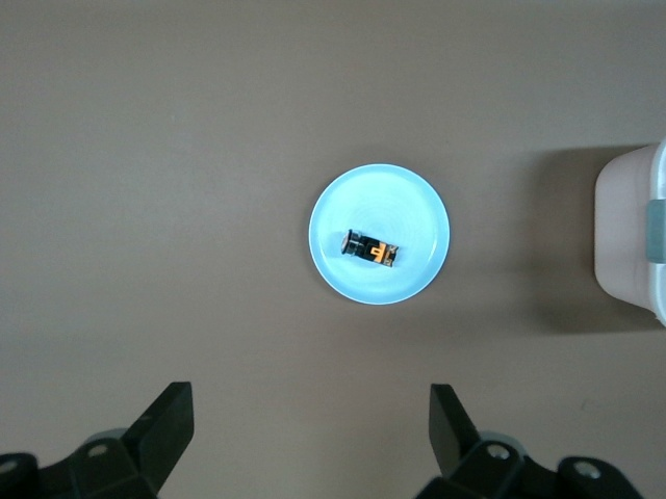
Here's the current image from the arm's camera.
further back: the point at column 537, row 132 or the box located at column 634, row 234 = the point at column 537, row 132
the blue plate located at column 380, row 234 z distance from camera = 549 millimetres
viewer distance to the point at column 200, row 123 = 537 millimetres
the blue plate located at column 380, row 234 ↔ the box located at column 634, row 234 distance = 295 millimetres
the point at column 637, row 222–the point at column 537, row 132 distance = 175 millimetres
the point at column 421, row 217 depth estimate = 544 millimetres
the point at column 150, row 95 depth estimate = 533 millimetres
d(the point at column 421, row 217, the point at column 150, row 95) = 398 millimetres
